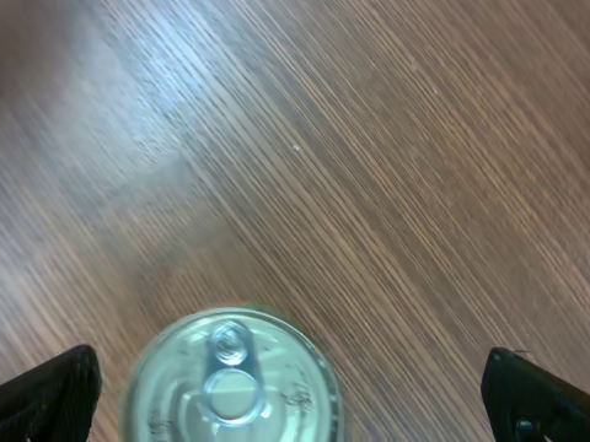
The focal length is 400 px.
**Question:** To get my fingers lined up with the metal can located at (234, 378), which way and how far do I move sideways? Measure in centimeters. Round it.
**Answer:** 2 centimeters left

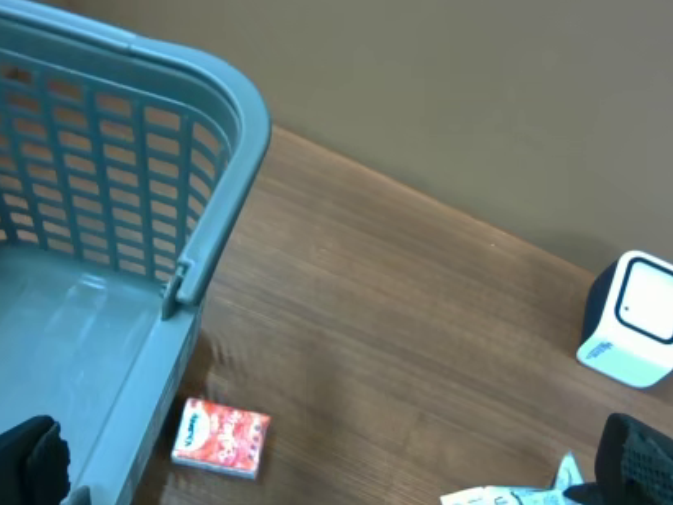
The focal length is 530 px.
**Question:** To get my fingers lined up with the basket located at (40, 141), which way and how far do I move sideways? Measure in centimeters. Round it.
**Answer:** 22 centimeters left

